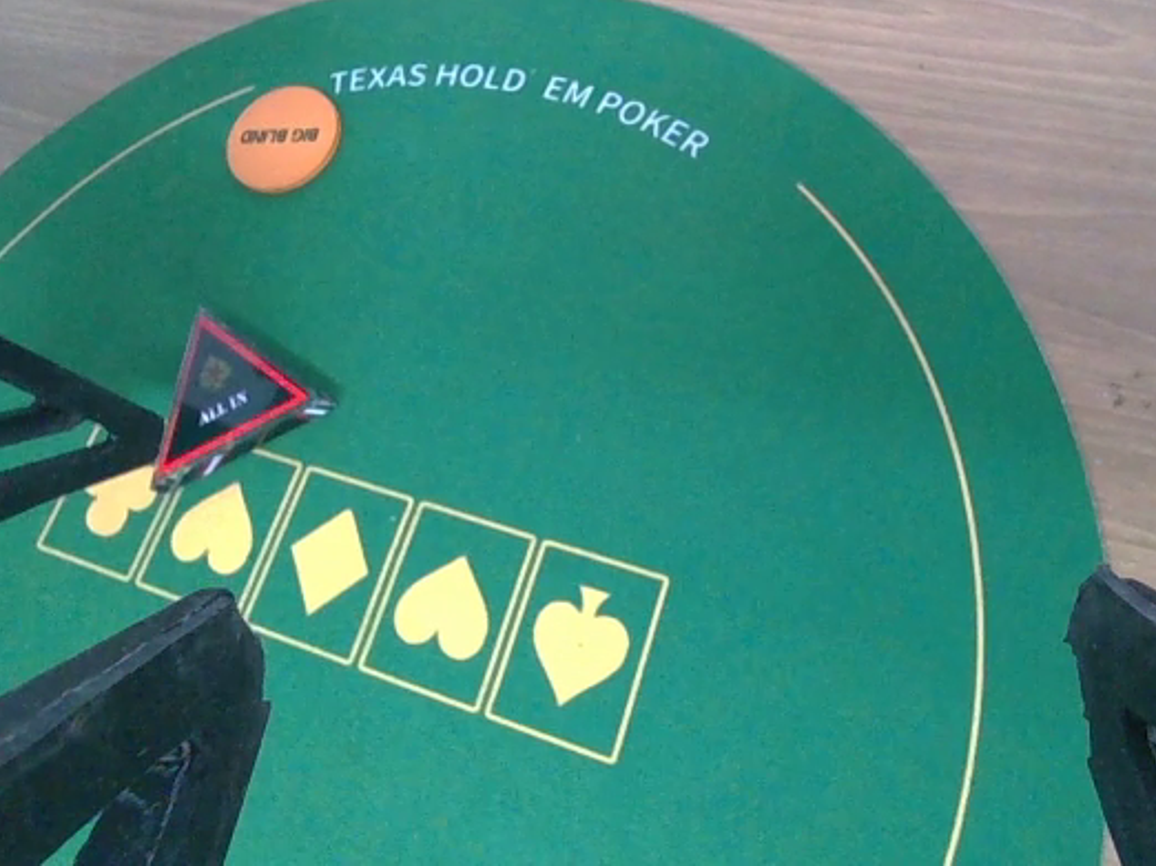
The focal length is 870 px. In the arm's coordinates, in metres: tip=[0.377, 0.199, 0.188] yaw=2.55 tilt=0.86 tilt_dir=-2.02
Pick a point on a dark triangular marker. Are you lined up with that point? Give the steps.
Dark triangular marker: at (233, 401)
Going straight down, the gripper lands at: (767, 671)
Error right in the image ≈ -0.180 m
Error up in the image ≈ 0.091 m
Image right, in the arm's axes = (cos(yaw), sin(yaw)) = (cos(2.55), sin(2.55)) = (-0.830, 0.558)
Image up, in the arm's axes = (-sin(yaw), cos(yaw)) = (-0.558, -0.830)
Move = error right × image right + error up × image up = -0.180 × (-0.830, 0.558) + 0.091 × (-0.558, -0.830) = (0.099, -0.176) m
New position = tip + move = (0.377, 0.199) + (0.099, -0.176) = (0.476, 0.023) m
Distance to move = √(0.099² + (-0.176)²) = 0.202 m
Lined up (within 0.02 m)? 0.202 ≥ 0.02, so no
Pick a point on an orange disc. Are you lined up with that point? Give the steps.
Orange disc: at (284, 140)
Going straight down, the gripper lands at: (767, 671)
Error right in the image ≈ -0.183 m
Error up in the image ≈ 0.204 m
Image right, in the arm's axes = (cos(yaw), sin(yaw)) = (cos(2.55), sin(2.55)) = (-0.830, 0.558)
Image up, in the arm's axes = (-sin(yaw), cos(yaw)) = (-0.558, -0.830)
Move = error right × image right + error up × image up = -0.183 × (-0.830, 0.558) + 0.204 × (-0.558, -0.830) = (0.038, -0.271) m
New position = tip + move = (0.377, 0.199) + (0.038, -0.271) = (0.415, -0.072) m
Distance to move = √(0.038² + (-0.271)²) = 0.274 m
Lined up (within 0.02 m)? 0.274 ≥ 0.02, so no
